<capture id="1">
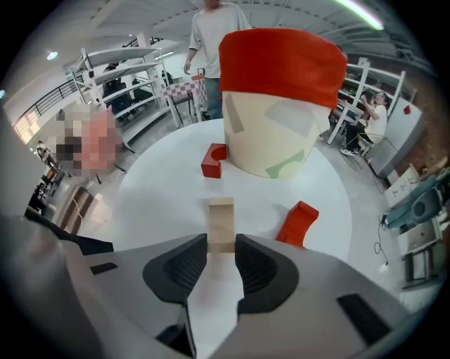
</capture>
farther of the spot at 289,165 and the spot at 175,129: the spot at 175,129
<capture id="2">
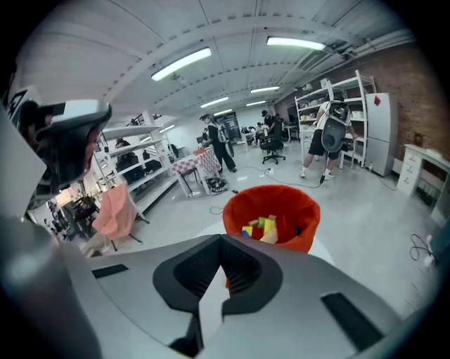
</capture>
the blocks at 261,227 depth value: 0.28m
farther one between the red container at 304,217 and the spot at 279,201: the spot at 279,201
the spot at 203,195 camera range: 2.01m
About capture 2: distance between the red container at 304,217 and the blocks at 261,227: 0.14m
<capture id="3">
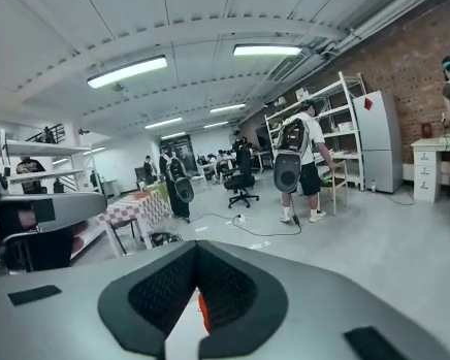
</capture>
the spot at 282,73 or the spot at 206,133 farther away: the spot at 206,133
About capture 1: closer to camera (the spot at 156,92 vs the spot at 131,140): the spot at 131,140
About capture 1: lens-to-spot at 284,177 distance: 0.17m
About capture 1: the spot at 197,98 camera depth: 1.26m
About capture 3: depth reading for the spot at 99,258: 1.71m
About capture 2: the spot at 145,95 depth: 2.01m
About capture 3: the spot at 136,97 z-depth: 2.84m
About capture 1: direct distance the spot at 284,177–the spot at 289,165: 0.03m
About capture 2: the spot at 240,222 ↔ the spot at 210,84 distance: 4.12m
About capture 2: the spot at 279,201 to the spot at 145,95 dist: 3.73m
